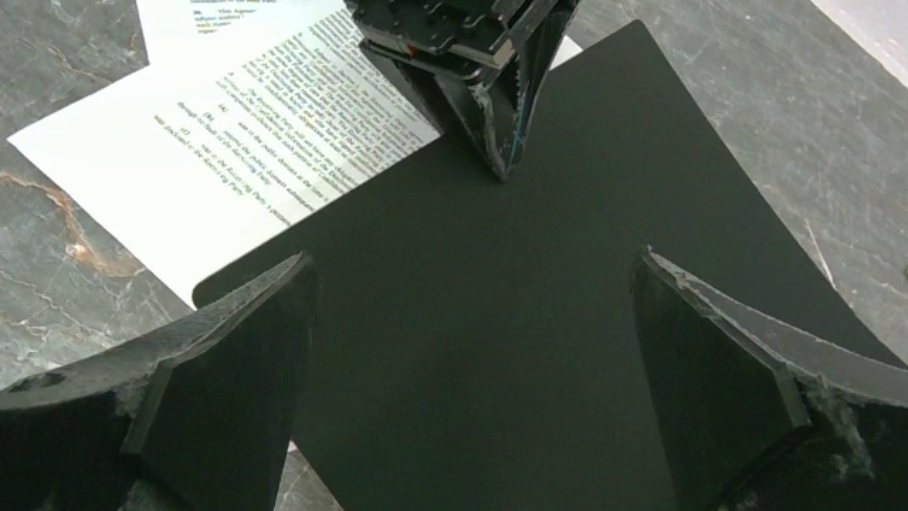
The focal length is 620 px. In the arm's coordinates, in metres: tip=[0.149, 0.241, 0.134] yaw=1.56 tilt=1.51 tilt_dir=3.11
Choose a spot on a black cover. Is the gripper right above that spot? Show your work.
Black cover: at (477, 430)
Where the gripper would land: (367, 407)
Gap right in the image ~ 0.046 m
Gap up in the image ~ -0.004 m
Image right, in the arm's axes = (cos(yaw), sin(yaw)) = (cos(1.56), sin(1.56)) = (0.011, 1.000)
Image up, in the arm's axes = (-sin(yaw), cos(yaw)) = (-1.000, 0.011)
Move = gap right * image right + gap up * image up = 0.046 * (0.011, 1.000) + (-0.004) * (-1.000, 0.011) = (0.005, 0.046) m
Target = tip + move = (0.149, 0.241) + (0.005, 0.046) = (0.154, 0.287) m
Length of the move = sqrt(0.005**2 + 0.046**2) = 0.046 m
Lined up (within 0.02 m)? 0.046 >= 0.02, so no
